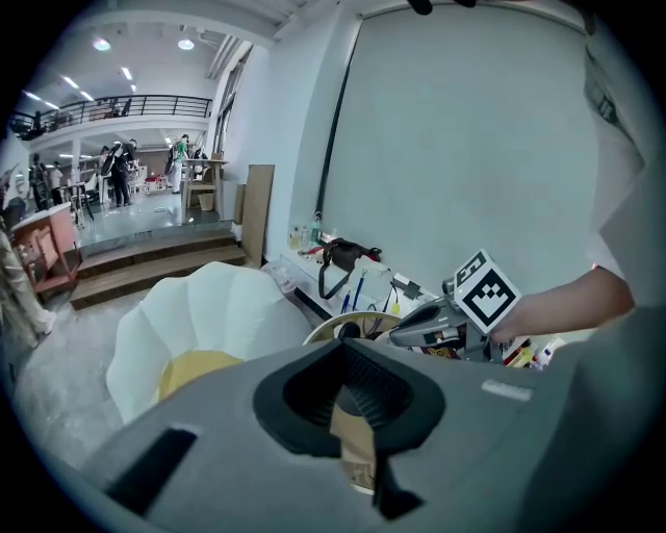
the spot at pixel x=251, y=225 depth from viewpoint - 152.1 centimeters.
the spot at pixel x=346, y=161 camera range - 100.2 centimeters.
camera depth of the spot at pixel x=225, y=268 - 63.3 centimeters.
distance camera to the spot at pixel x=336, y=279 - 96.4 centimeters.
